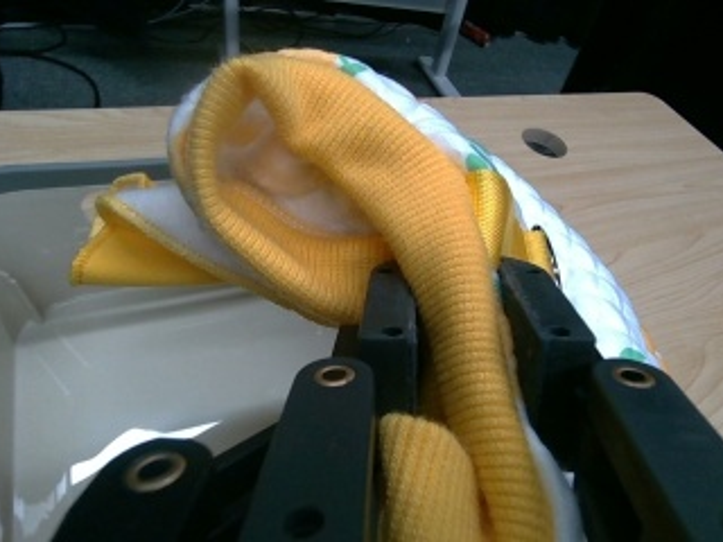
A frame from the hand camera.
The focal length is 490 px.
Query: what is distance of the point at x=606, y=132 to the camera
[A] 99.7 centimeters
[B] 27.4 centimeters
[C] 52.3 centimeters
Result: C
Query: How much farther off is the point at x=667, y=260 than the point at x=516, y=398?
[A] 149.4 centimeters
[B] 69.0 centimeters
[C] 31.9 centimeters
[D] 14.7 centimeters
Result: C
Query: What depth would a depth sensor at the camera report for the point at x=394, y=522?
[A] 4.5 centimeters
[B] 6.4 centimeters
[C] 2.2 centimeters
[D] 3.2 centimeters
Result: B
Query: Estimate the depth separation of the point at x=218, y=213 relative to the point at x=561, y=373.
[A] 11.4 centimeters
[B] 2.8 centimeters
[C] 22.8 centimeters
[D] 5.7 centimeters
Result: B
